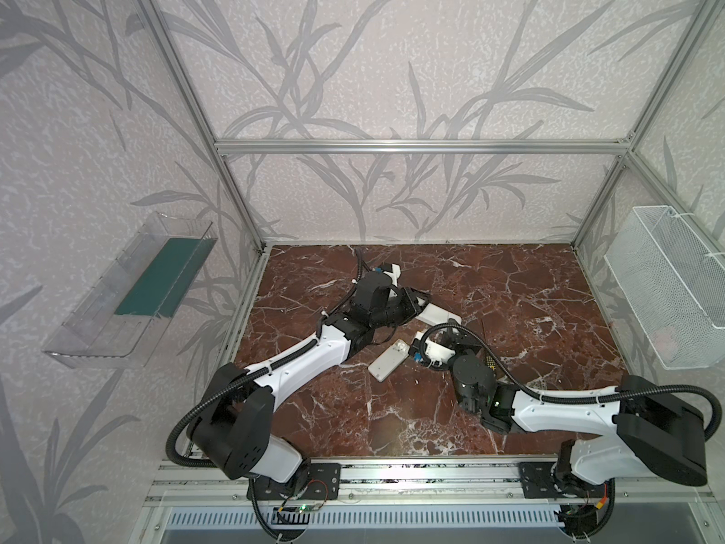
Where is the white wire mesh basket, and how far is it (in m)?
(693, 313), 0.639 m
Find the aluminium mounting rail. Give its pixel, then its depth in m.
(170, 484), 0.767 m
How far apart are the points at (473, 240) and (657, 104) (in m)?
0.656
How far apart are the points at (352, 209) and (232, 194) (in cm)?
38.8
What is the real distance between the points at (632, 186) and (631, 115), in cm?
20.2
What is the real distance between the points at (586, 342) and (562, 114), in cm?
66.1
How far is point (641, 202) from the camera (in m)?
0.965
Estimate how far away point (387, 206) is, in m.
1.170
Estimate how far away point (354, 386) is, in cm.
90.4
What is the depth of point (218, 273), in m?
1.039
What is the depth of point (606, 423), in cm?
46.8
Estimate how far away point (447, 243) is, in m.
1.276
